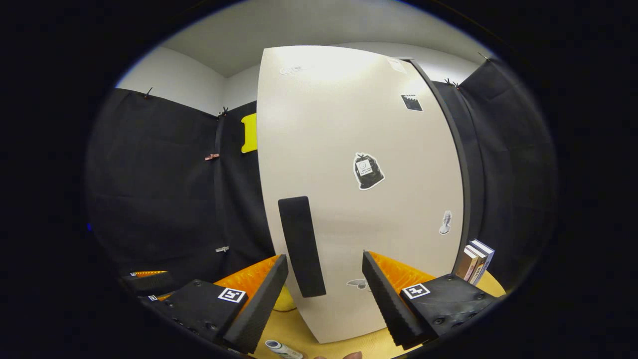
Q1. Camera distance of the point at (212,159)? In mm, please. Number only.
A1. 761

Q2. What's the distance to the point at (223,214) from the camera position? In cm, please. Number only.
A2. 72.7

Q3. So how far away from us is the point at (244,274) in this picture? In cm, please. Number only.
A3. 9.3

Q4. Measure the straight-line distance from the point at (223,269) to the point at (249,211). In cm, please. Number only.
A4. 47.4

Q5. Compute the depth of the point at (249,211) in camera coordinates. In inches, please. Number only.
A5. 28.9

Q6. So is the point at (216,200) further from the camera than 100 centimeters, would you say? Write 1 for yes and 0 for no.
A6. 0

